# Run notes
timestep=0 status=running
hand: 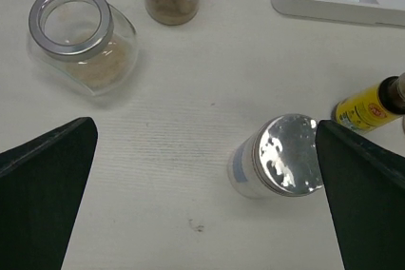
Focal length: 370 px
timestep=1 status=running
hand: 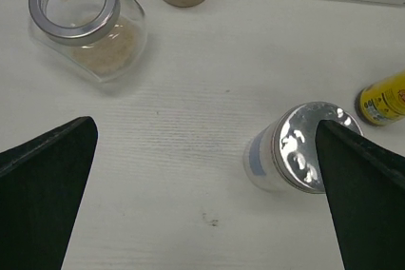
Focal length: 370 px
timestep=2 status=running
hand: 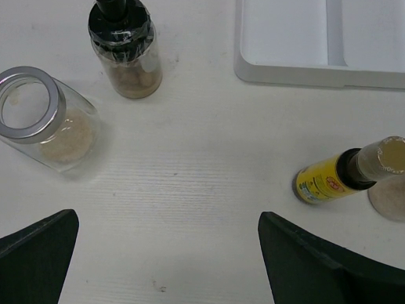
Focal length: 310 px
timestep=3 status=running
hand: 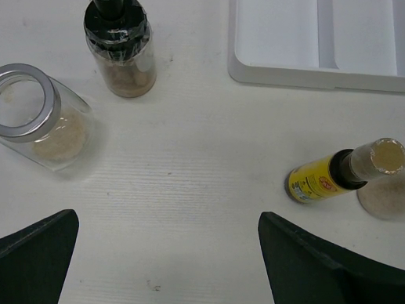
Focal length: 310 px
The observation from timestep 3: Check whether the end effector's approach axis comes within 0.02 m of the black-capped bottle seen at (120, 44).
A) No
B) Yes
A
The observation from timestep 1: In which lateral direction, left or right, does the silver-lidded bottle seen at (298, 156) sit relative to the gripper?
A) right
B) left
A
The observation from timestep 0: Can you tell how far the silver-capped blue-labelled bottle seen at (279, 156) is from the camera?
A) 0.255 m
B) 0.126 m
A
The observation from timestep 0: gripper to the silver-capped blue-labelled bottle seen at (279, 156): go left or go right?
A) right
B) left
A
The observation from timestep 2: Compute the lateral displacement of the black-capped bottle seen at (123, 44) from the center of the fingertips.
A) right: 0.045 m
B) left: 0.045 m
B
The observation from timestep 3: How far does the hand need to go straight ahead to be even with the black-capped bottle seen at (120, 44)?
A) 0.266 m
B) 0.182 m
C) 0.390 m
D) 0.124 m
B
